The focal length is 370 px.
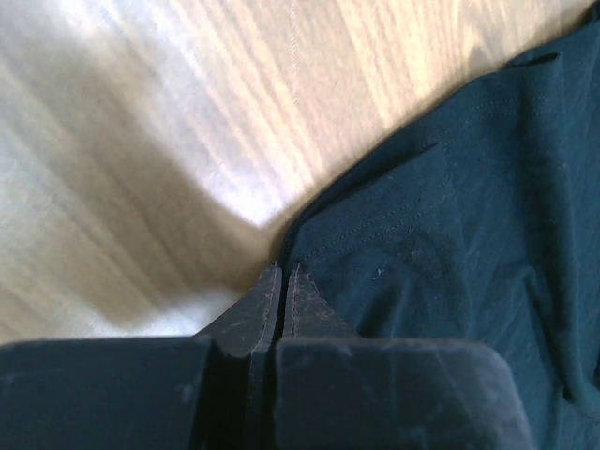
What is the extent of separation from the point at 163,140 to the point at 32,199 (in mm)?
41

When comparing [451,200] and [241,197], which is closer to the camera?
[241,197]

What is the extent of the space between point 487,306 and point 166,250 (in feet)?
0.625

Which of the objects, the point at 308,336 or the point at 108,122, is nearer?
the point at 308,336

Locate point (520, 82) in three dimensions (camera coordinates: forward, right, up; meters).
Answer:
(0.172, 0.103, 0.070)

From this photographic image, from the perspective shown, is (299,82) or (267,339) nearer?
(267,339)

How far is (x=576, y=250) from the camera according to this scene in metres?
0.248

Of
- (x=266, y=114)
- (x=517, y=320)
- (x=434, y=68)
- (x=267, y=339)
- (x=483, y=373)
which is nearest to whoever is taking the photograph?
(x=483, y=373)

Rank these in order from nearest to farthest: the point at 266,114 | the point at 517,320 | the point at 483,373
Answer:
the point at 483,373 → the point at 266,114 → the point at 517,320

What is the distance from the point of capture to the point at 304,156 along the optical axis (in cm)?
14.1

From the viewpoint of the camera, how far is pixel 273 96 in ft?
0.419

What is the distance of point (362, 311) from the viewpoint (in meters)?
0.171

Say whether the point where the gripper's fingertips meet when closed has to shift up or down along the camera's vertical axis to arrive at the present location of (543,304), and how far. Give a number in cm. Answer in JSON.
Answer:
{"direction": "down", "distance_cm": 3.4}

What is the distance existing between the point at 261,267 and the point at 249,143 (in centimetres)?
4.9

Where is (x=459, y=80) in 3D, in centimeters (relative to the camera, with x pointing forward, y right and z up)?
(16.5, 7.1, 6.8)

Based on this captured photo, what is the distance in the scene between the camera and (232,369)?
0.045 metres

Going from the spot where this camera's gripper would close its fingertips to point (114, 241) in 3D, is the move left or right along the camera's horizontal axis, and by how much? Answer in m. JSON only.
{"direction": "left", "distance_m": 0.055}

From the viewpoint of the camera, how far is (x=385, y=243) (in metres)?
0.168

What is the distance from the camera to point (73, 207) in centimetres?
11.0

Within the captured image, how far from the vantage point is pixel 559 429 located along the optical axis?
1.068 ft

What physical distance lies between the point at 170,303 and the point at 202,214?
36mm

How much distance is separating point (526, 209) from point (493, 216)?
0.075 feet

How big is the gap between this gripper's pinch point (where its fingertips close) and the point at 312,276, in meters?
0.011

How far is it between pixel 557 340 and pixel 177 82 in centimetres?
29.8

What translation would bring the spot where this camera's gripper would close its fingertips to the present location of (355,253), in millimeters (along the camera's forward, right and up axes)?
(12, 29, 6)

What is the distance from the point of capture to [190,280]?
0.445ft

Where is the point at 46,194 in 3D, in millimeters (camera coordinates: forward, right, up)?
(106, -74, 10)
